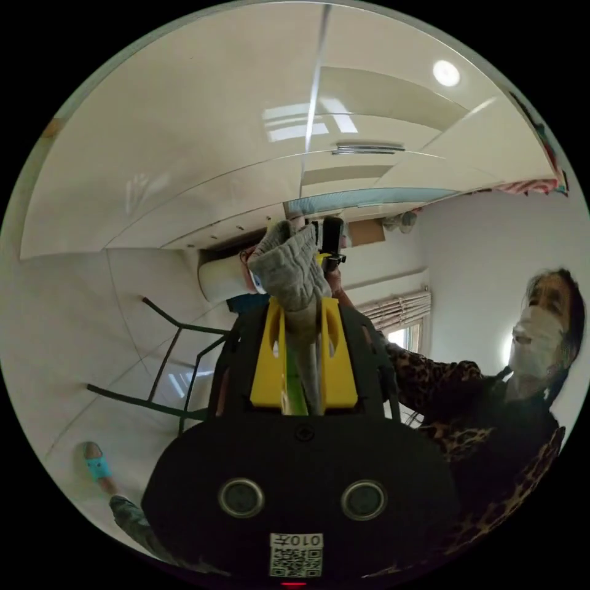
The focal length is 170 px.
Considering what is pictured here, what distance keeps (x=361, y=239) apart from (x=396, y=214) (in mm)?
783

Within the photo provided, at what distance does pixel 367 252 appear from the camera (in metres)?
2.96

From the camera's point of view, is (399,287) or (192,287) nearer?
(192,287)

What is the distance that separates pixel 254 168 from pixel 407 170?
876 mm

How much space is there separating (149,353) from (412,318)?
158.03 inches

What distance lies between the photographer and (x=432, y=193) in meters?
1.17

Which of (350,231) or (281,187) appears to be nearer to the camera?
(281,187)

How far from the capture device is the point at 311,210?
1.44 meters

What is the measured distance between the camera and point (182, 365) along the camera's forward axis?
124.7 centimetres

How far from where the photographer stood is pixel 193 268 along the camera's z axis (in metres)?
1.75

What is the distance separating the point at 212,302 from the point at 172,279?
2.198ft

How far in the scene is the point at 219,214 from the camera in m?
0.95

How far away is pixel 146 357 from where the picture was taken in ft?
3.04

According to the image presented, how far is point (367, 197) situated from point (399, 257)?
7.100ft

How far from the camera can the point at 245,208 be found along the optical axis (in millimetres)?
973

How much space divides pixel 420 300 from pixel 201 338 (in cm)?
374.2

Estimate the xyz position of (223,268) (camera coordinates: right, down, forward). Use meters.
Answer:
(-0.828, -0.381, 1.789)

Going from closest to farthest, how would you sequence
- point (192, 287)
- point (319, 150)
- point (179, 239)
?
point (319, 150) < point (179, 239) < point (192, 287)

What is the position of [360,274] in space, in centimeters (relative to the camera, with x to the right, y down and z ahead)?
(116.1, -52.4, 305.7)

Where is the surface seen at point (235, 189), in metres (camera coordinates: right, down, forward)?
(-0.295, -0.535, 0.682)

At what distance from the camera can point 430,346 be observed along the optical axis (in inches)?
122.12

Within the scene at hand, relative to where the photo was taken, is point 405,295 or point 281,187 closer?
point 281,187

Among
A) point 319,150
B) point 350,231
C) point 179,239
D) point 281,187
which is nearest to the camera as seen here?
point 319,150
